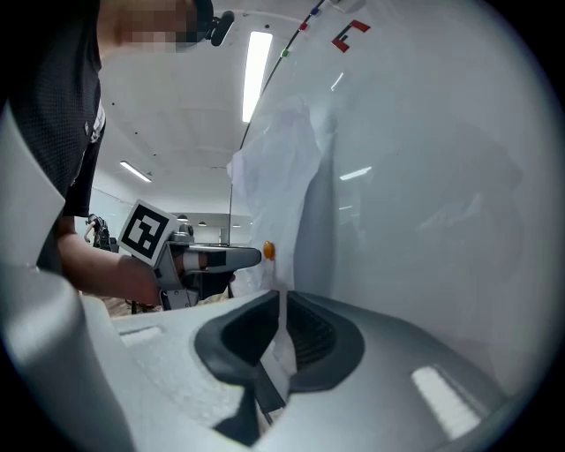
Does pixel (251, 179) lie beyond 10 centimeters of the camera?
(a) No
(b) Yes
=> b
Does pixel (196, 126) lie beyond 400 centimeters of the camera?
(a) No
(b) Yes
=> a
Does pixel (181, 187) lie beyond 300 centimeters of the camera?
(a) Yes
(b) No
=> a
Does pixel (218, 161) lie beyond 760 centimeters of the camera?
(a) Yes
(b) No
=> b
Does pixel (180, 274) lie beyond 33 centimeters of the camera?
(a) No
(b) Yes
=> a
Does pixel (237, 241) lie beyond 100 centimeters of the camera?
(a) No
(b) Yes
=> a
